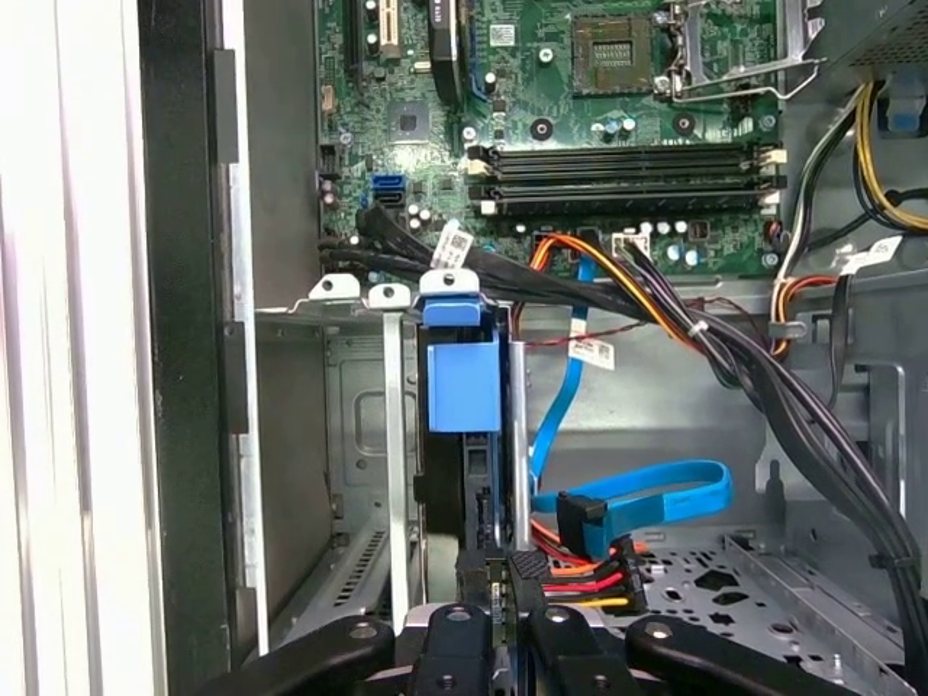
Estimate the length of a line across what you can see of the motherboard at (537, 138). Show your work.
Actual size ≈ 24.5 cm
Opposite edges: (321, 138), (779, 138)
Size in the image = 779 − 321 = 458 px
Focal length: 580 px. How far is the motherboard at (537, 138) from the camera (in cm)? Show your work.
Distance = focal length × actual size ÷ size in the image = 580 × 24.5 ÷ 458 = 31.0 cm
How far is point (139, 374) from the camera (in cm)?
34.0
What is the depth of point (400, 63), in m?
0.310
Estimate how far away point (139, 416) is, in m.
0.341
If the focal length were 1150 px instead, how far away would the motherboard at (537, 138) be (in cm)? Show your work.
Distance = focal length × actual size ÷ size in the image = 1150 × 24.5 ÷ 458 = 61.5 cm
